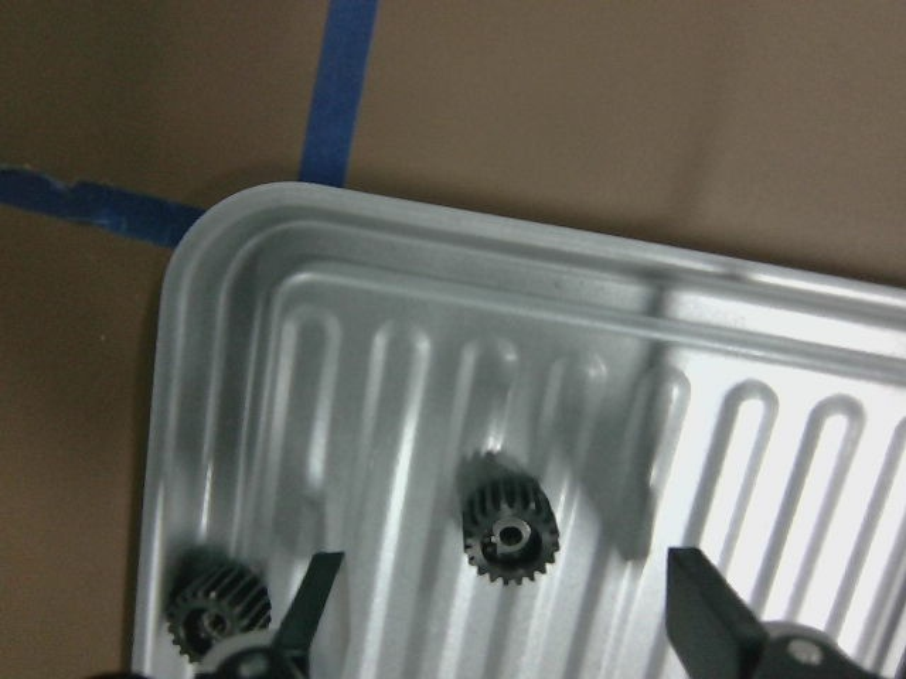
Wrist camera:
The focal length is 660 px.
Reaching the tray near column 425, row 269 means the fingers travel 0.018 m left, 0.074 m up and 0.007 m back.
